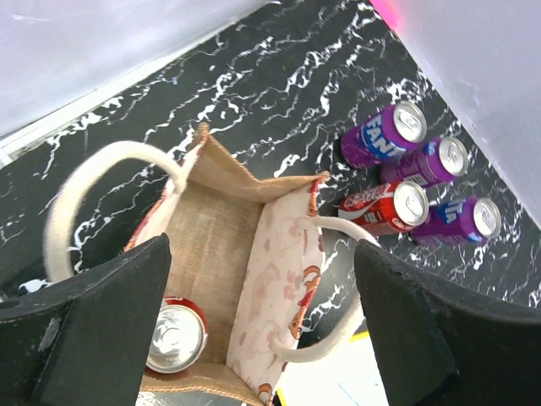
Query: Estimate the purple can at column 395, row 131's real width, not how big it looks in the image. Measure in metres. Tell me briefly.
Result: My estimate is 0.059 m.
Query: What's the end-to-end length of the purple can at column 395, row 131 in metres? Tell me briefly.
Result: 0.118 m, roughly.
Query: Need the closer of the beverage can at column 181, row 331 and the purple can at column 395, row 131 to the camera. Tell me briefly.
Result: The beverage can is nearer.
